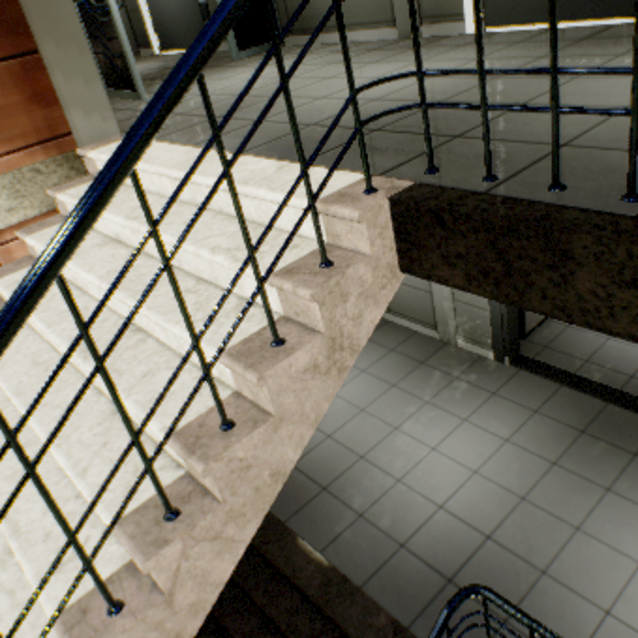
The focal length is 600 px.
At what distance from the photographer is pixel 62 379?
9.49ft

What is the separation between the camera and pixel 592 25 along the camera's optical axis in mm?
4233

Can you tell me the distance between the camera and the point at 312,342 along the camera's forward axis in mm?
2053

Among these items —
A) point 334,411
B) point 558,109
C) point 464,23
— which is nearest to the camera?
point 558,109

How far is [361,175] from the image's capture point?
2.35 meters

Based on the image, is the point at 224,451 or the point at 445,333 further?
the point at 445,333

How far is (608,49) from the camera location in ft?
11.2

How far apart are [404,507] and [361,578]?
0.76 m

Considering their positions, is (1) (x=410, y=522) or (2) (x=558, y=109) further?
(1) (x=410, y=522)

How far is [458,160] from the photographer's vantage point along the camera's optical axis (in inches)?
89.4

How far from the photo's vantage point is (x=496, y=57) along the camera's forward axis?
3.90 m

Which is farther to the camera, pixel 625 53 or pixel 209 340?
pixel 625 53

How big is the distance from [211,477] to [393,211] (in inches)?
42.6

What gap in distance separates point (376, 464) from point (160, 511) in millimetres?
4048

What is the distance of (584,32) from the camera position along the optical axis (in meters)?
4.03

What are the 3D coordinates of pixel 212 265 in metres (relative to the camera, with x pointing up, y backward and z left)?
(0.23, -2.53, 0.44)

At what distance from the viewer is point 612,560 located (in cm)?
449

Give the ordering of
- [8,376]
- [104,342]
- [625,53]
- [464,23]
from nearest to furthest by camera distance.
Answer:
[104,342] → [8,376] → [625,53] → [464,23]

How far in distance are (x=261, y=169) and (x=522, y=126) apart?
45.4 inches

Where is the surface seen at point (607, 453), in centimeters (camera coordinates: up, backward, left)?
(-120, -533, -261)

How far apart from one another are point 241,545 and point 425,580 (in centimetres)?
309

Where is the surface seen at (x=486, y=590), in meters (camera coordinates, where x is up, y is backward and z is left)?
(-1.55, -3.48, -0.98)

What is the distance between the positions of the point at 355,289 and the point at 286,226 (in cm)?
52
